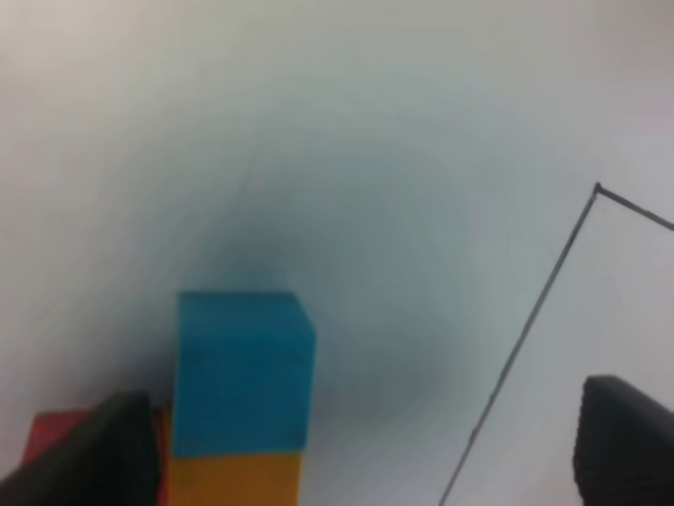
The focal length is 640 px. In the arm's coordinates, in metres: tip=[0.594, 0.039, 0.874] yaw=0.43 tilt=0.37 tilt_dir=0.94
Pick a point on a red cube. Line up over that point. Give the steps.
Red cube: pixel (46, 432)
Where the gripper would land: (248, 292)
Error right in the image ≈ -0.060 m
Error up in the image ≈ -0.040 m
Image right, in the arm's axes = (cos(yaw), sin(yaw)) = (cos(0.43), sin(0.43)) = (0.909, 0.417)
Image up, in the arm's axes = (-sin(yaw), cos(yaw)) = (-0.417, 0.909)
Move = error right · image right + error up · image up = -0.060 · (0.909, 0.417) + (-0.040) · (-0.417, 0.909) = (-0.038, -0.061) m
Target = tip + move = (0.594, 0.039) + (-0.038, -0.061) = (0.556, -0.022) m
Distance to move = √((-0.038)² + (-0.061)²) = 0.072 m
Lined up already (within 0.02 m)? 0.072 ≥ 0.02, so no
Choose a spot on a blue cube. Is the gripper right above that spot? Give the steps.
Blue cube: pixel (241, 370)
Where the gripper would land: (248, 292)
Error right in the image ≈ -0.009 m
Error up in the image ≈ -0.012 m
Image right, in the arm's axes = (cos(yaw), sin(yaw)) = (cos(0.43), sin(0.43)) = (0.909, 0.417)
Image up, in the arm's axes = (-sin(yaw), cos(yaw)) = (-0.417, 0.909)
Move = error right · image right + error up · image up = -0.009 · (0.909, 0.417) + (-0.012) · (-0.417, 0.909) = (-0.003, -0.015) m
Target = tip + move = (0.594, 0.039) + (-0.003, -0.015) = (0.591, 0.024) m
Distance to move = √((-0.003)² + (-0.015)²) = 0.015 m
Lined up (within 0.02 m)? 0.015 < 0.02, so yes
